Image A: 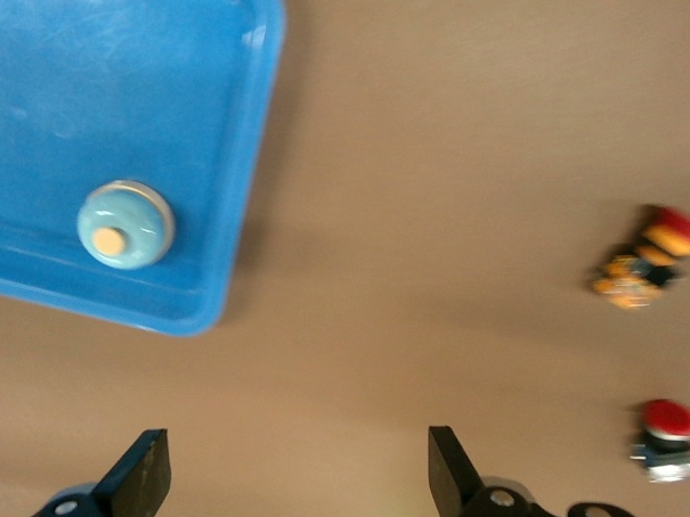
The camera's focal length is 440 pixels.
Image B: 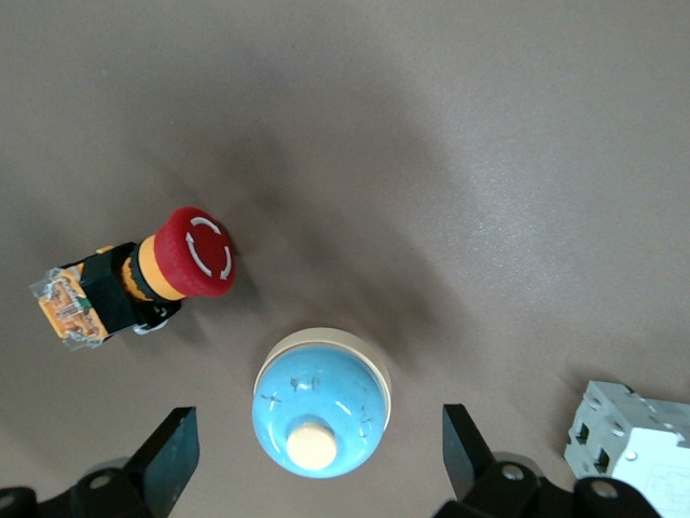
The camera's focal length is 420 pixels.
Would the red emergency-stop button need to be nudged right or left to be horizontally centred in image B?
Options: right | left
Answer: right
